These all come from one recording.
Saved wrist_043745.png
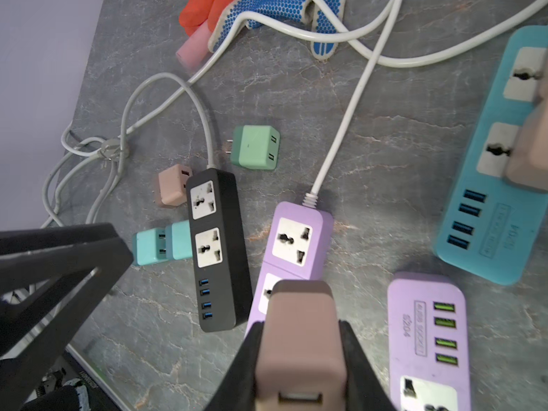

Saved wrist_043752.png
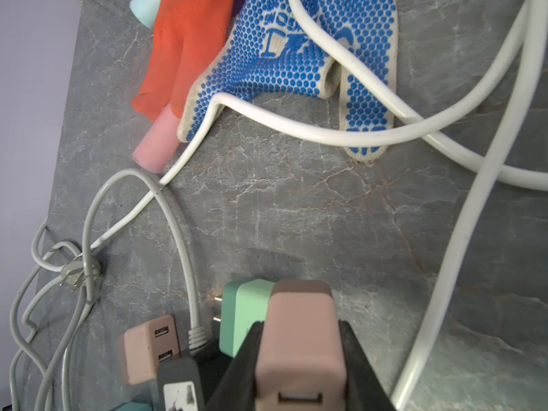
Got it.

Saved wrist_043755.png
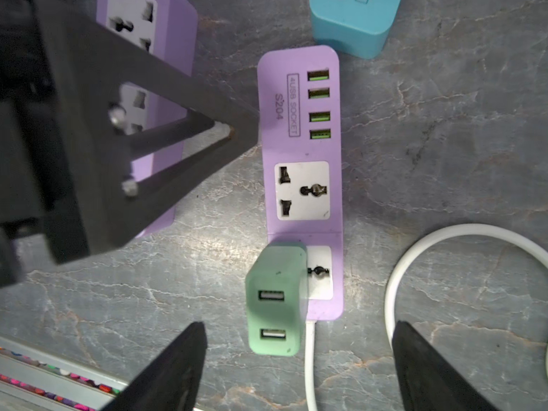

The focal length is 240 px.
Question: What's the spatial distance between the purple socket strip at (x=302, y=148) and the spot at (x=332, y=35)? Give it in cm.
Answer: 6.8 cm

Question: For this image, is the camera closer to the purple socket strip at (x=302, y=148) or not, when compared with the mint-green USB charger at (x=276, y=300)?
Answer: nope

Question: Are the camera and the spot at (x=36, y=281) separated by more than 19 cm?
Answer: yep

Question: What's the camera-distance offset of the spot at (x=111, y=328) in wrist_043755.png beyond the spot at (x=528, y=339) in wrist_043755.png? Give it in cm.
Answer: 8.4 cm

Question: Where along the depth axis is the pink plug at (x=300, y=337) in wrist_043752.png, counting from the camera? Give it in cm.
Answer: 7.4 cm

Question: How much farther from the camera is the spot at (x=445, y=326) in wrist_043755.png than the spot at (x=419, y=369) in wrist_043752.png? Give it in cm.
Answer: 6.2 cm

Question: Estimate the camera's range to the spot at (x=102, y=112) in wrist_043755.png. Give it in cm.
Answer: 7.3 cm

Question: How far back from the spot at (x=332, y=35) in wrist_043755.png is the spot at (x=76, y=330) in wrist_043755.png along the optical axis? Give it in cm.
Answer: 10.8 cm

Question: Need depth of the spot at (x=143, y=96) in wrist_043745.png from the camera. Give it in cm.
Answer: 41.2 cm

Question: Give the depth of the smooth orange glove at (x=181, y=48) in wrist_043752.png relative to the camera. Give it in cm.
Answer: 18.9 cm

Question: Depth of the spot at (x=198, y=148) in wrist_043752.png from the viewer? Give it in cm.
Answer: 22.8 cm

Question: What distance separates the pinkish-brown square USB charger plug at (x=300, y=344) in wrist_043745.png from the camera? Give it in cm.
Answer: 7.1 cm

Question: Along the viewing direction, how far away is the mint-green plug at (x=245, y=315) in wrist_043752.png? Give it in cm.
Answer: 14.8 cm

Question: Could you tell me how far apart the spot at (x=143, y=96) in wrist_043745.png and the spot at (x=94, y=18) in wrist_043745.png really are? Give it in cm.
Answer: 30.6 cm

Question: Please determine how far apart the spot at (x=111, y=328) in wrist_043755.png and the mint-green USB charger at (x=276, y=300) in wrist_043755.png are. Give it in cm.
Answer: 20.5 cm

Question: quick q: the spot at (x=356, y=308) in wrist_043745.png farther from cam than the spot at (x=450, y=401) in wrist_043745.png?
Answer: yep

